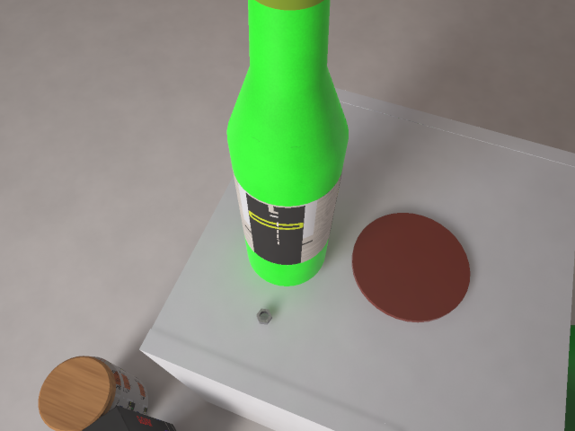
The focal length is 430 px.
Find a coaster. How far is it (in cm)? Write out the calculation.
Pixel: (411, 268)
Edges: (357, 240), (464, 294)
Apparent size = sqrt((464 - 357)^2 + (294 - 240)^2) = 120 px
Actual size: about 8.6 cm
Distance from the camera = focal length * actual size / apparent size = 430 * 8.6 / 120 = 30.8 cm
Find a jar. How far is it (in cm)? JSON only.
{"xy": [87, 392], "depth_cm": 43.2}
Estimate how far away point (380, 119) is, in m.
0.399
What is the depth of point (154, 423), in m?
0.442
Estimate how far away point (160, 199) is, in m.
0.695
